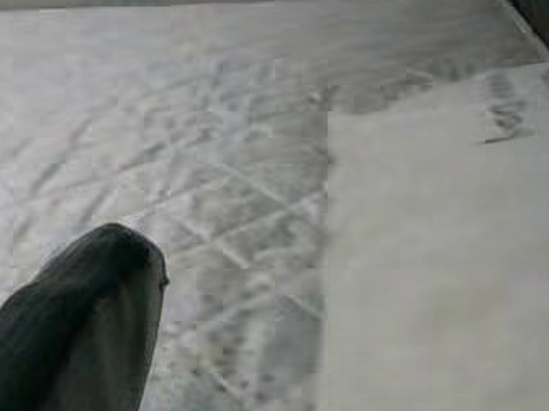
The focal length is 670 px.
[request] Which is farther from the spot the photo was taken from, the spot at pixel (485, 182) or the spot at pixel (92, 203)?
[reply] spot at pixel (92, 203)
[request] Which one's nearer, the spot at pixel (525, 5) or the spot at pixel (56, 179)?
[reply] spot at pixel (56, 179)
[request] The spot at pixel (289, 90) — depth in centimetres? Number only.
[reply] 97
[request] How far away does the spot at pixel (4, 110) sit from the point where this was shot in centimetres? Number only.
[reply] 98
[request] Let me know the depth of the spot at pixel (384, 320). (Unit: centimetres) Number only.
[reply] 35
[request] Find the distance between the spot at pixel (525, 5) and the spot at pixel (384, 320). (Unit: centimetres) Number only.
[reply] 98
